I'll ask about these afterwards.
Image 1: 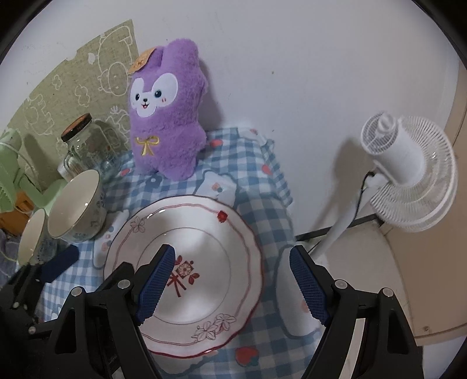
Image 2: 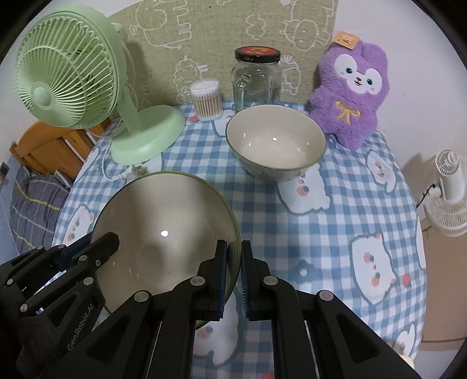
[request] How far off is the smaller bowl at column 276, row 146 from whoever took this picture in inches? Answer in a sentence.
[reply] Seen from the camera, the smaller bowl at column 276, row 146 lies at a depth of 9.8 inches.
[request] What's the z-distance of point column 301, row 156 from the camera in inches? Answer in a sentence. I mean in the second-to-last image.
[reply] Point column 301, row 156 appears at a camera distance of 17.4 inches.
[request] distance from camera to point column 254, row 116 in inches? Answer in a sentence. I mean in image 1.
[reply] The z-distance from the camera to point column 254, row 116 is 13.4 inches.
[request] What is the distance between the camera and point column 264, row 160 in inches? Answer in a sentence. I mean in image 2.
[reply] By my estimate, point column 264, row 160 is 9.5 inches from the camera.
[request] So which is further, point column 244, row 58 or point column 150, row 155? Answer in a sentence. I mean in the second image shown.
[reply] Depth comparison of point column 244, row 58 and point column 150, row 155: the farther is point column 150, row 155.
